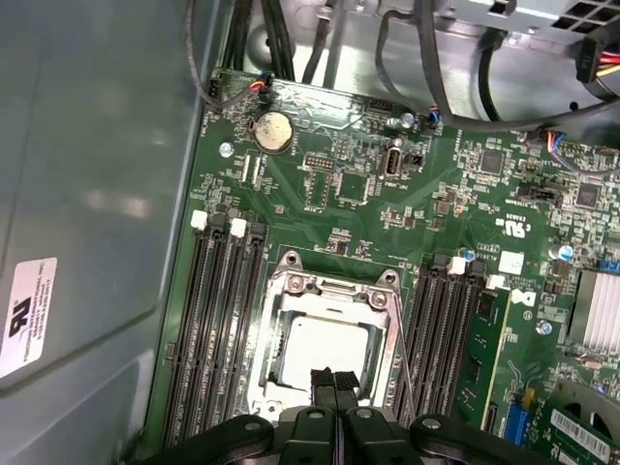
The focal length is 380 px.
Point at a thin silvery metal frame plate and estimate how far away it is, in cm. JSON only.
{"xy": [308, 305], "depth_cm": 20.6}
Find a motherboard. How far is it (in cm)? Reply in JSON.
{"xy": [384, 244], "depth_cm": 21.3}
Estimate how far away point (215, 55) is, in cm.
21.2
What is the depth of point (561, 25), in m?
0.215
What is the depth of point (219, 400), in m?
0.212
